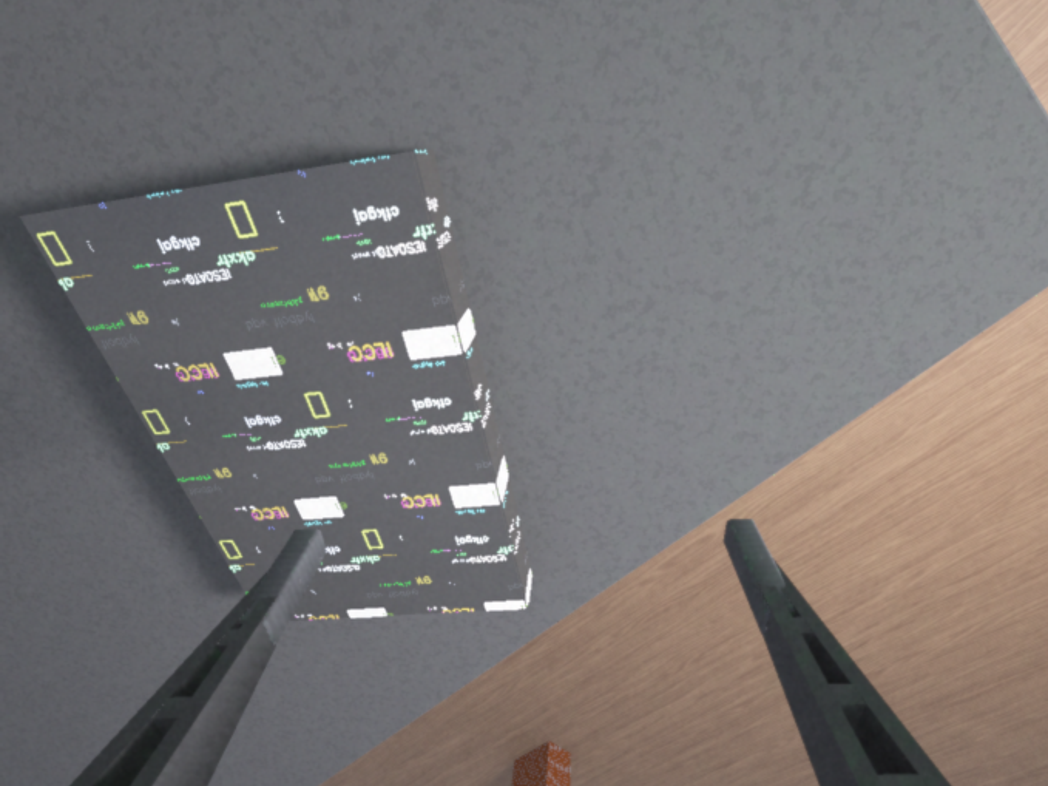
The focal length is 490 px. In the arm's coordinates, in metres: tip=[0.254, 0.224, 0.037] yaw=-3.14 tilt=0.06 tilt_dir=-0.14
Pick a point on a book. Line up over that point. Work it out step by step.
Book: pixel (309, 377)
Where the gripper would land: (551, 357)
Gap right in the image ≈ -0.097 m
Gap up in the image ≈ 0.001 m
Image right, in the arm's axes = (cos(yaw), sin(yaw)) = (cos(-3.14), sin(-3.14)) = (-1.000, -0.002)
Image up, in the arm's axes = (-sin(yaw), cos(yaw)) = (0.002, -1.000)
Move = gap right × image right + gap up × image up = -0.097 × (-1.000, -0.002) + 0.001 × (0.002, -1.000) = (0.097, -0.001) m
Target = tip + move = (0.254, 0.224) + (0.097, -0.001) = (0.351, 0.223) m
Distance to move = √(0.097² + (-0.001)²) = 0.097 m
Lined up to begin with (within 0.02 m)? 0.097 ≥ 0.02, so no
